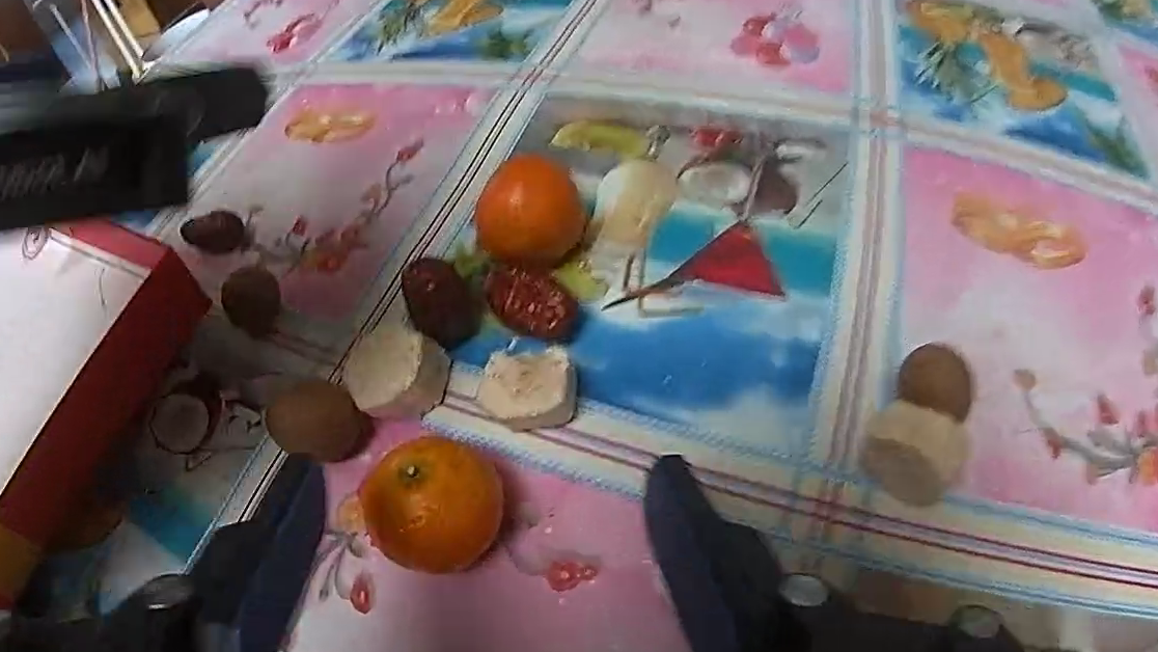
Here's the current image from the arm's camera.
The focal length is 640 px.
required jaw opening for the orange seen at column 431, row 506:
1.4 inches
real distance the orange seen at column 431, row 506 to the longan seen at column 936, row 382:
4.7 inches
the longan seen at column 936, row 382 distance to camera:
4.8 inches
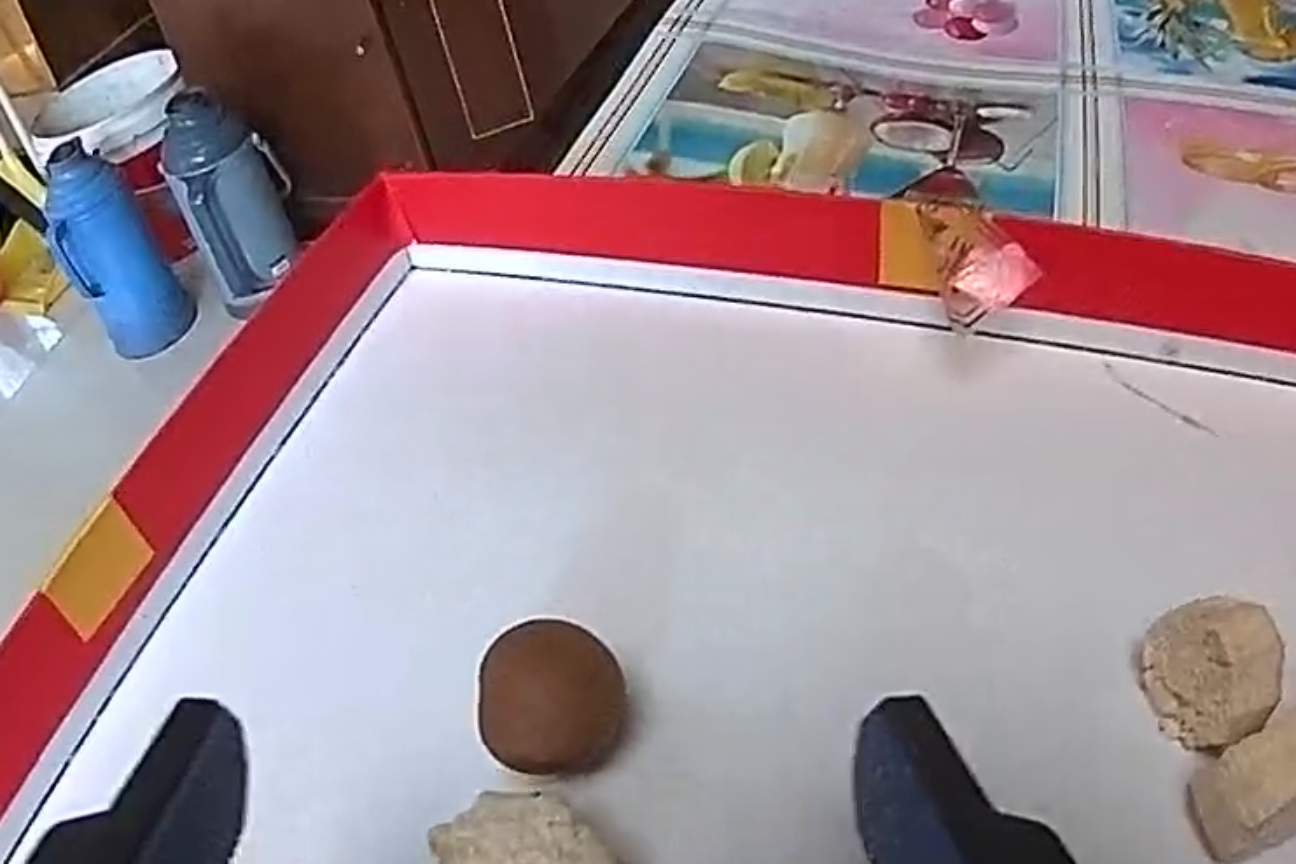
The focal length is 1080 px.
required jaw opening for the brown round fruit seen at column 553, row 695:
0.9 inches
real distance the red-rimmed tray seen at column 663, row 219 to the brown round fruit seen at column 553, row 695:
4.9 inches
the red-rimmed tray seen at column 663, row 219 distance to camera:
9.5 inches
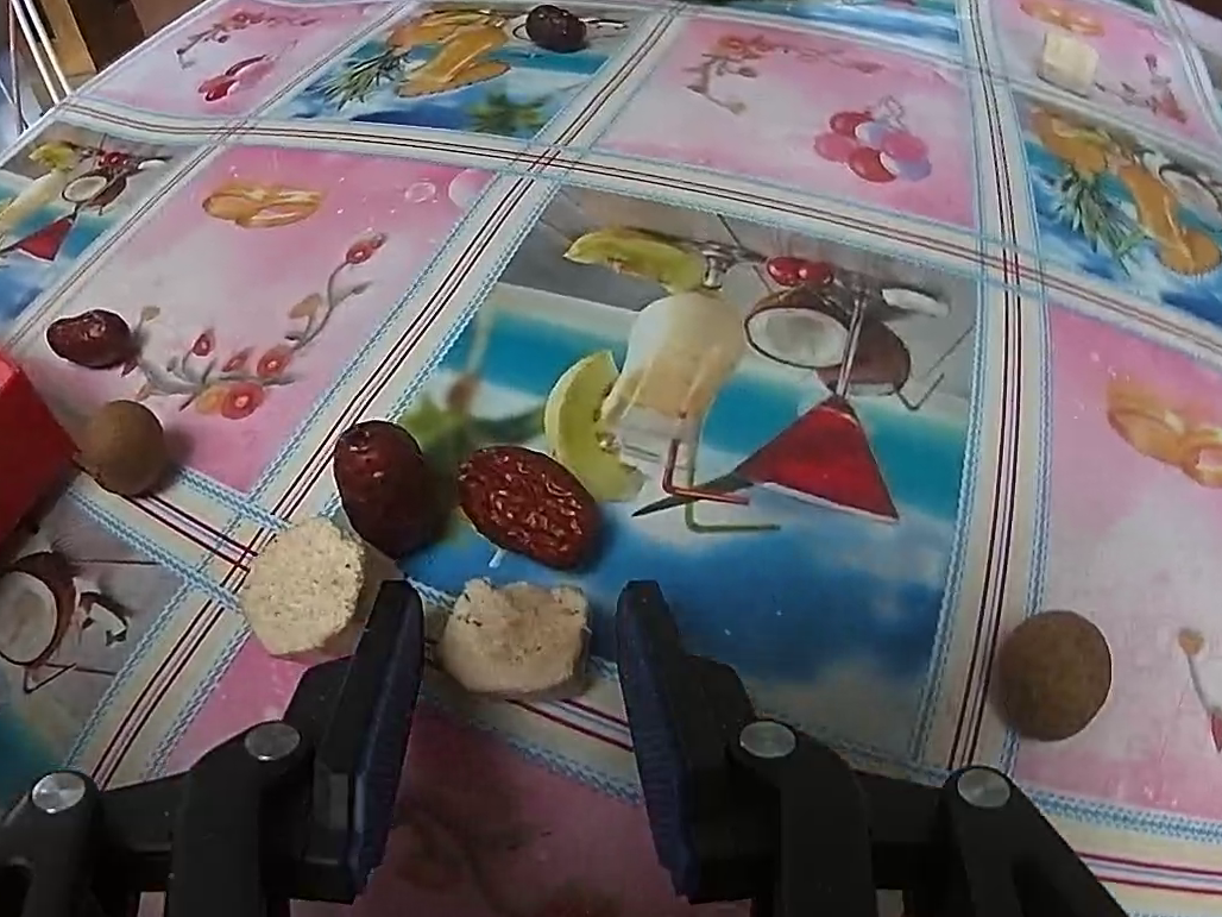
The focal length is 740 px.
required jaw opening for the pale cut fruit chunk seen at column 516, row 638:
1.0 inches
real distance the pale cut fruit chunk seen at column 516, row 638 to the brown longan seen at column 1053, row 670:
3.7 inches
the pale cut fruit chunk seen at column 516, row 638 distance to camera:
4.5 inches
